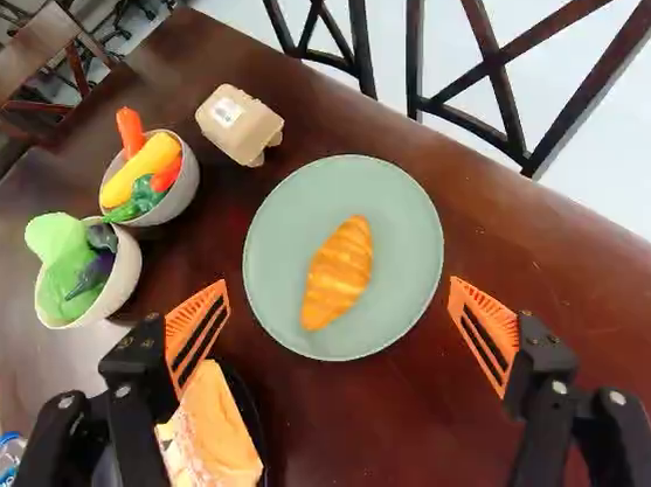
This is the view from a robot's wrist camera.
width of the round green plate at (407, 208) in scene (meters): 0.257
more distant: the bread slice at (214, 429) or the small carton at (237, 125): small carton
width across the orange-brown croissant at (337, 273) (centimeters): 6.8
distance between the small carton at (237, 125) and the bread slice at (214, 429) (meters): 0.370
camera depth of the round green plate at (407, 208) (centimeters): 34.2
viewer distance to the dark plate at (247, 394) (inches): 12.3
